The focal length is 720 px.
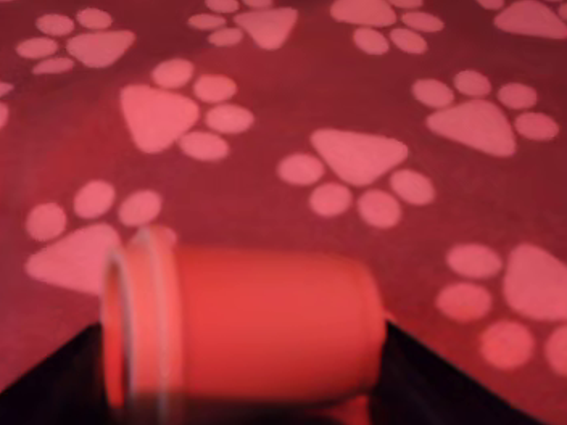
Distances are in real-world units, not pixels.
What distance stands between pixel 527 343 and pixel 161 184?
0.081 metres

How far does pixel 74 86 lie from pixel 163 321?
9.5 cm

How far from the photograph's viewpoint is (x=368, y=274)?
0.128 meters

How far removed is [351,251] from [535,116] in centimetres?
6.7

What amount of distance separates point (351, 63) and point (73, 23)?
78 millimetres

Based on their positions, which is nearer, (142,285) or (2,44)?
(142,285)

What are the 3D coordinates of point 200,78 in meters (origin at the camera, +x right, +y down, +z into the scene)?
(-0.021, -0.035, 0.185)

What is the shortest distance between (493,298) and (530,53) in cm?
8.5

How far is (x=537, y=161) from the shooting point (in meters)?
0.177

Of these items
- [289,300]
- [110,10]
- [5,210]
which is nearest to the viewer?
[289,300]

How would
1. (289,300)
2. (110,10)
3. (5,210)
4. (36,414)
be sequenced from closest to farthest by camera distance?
(36,414) → (289,300) → (5,210) → (110,10)

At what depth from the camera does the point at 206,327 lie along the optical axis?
10.7 cm

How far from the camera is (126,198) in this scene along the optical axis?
15.7cm

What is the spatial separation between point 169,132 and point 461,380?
0.308ft

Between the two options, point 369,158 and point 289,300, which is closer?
point 289,300

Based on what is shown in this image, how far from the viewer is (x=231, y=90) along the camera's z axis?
0.183 meters

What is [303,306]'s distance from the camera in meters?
0.115

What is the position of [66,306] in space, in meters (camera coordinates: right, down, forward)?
(-0.042, 0.018, 0.138)

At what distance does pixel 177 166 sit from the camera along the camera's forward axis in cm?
16.5

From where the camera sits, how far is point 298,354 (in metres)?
0.112

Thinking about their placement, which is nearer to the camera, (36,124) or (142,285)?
(142,285)

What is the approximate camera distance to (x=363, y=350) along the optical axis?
4.62 inches

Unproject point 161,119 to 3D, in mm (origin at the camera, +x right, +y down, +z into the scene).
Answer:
(-29, -23, 174)
